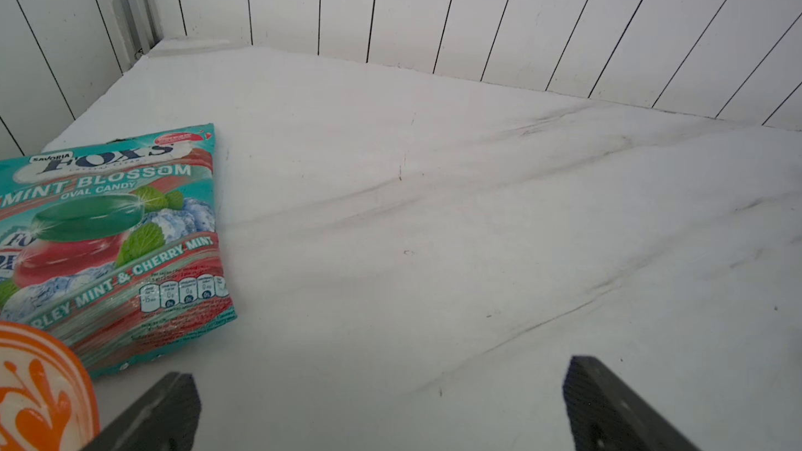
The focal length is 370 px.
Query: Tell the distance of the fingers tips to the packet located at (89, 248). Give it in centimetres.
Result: 15.5 centimetres
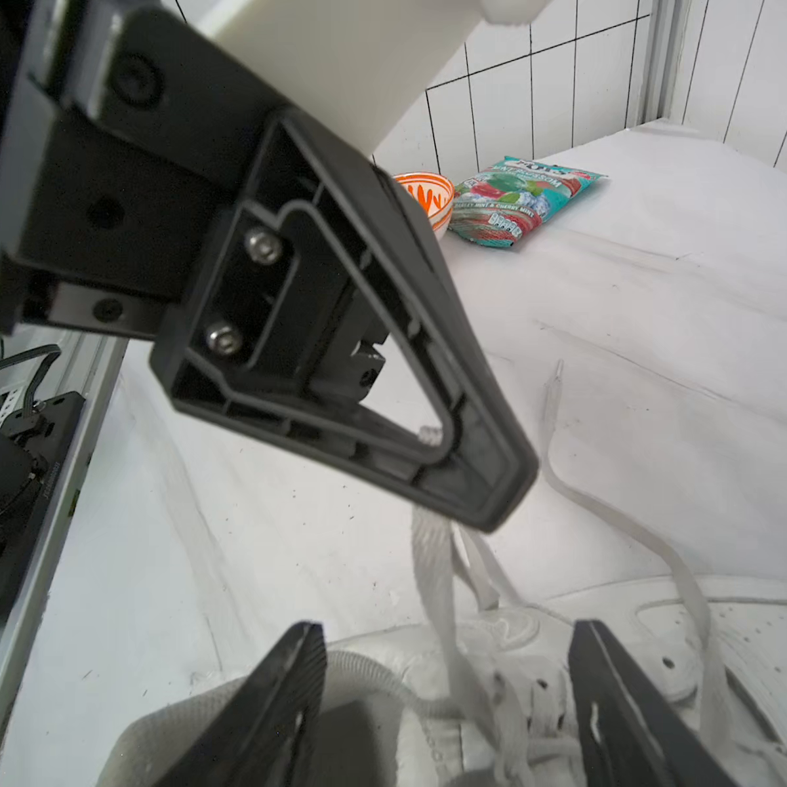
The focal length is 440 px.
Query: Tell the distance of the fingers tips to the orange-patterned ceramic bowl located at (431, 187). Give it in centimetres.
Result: 44.1 centimetres
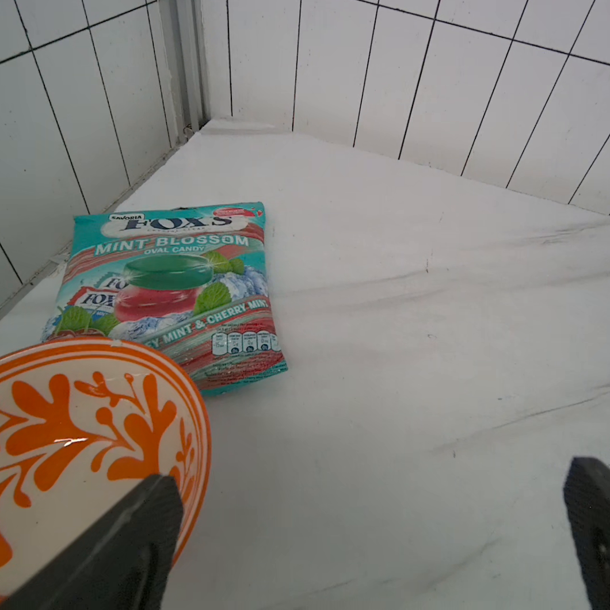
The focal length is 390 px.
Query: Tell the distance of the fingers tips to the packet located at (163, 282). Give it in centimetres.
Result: 18.6 centimetres
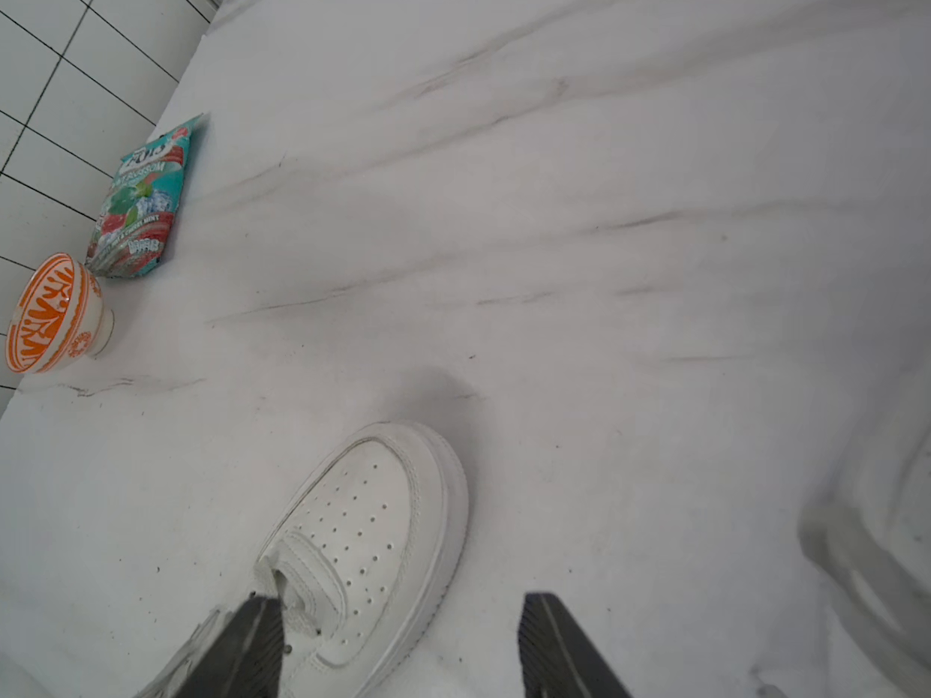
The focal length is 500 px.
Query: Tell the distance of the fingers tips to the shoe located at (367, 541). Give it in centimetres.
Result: 13.5 centimetres
